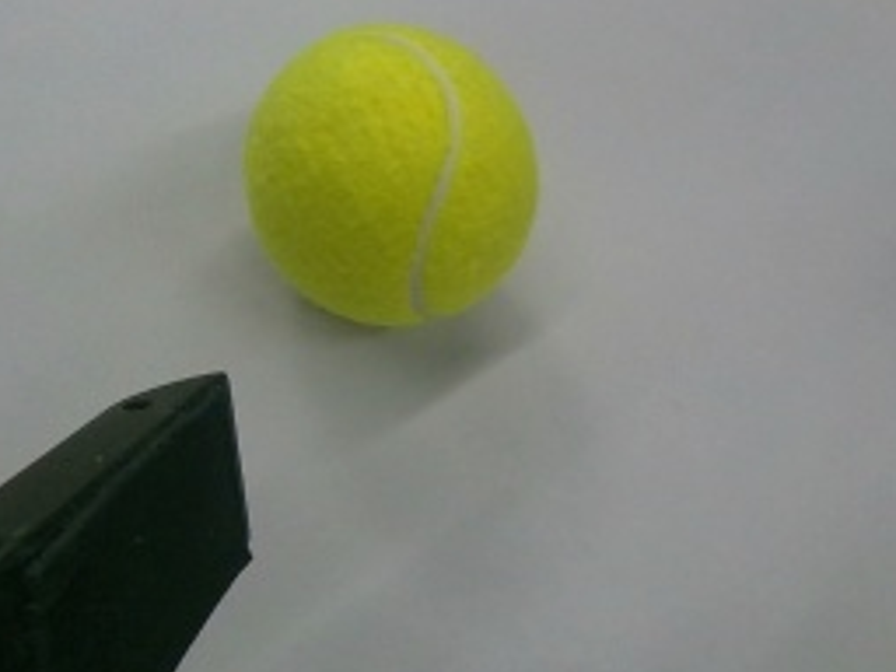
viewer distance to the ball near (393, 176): 14.8 cm
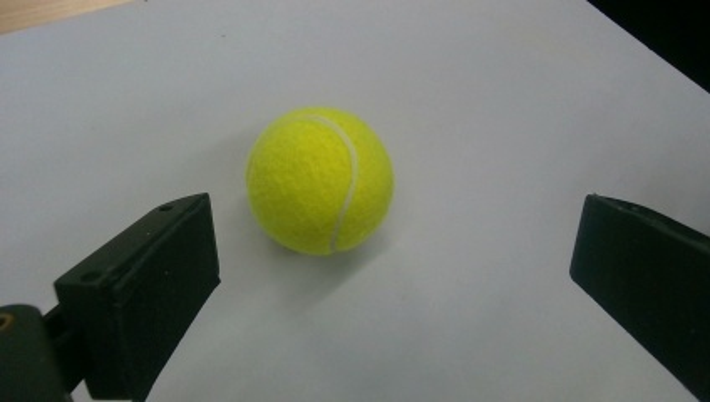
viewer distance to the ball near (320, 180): 13.8 cm
